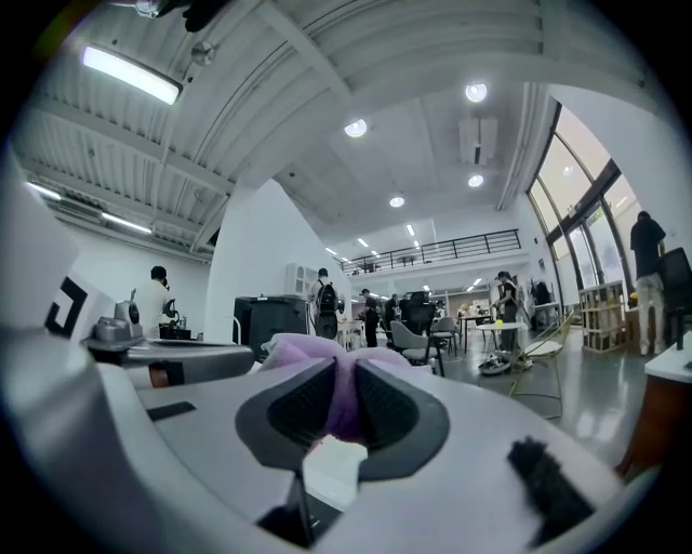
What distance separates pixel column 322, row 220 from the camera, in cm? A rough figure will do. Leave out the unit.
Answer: 779
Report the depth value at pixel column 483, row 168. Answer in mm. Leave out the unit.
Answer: 3988
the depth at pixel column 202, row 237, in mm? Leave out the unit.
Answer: 2591
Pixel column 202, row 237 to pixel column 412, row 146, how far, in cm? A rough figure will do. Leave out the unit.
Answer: 608
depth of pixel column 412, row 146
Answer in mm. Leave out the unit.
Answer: 4027
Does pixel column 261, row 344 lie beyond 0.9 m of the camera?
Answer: Yes.
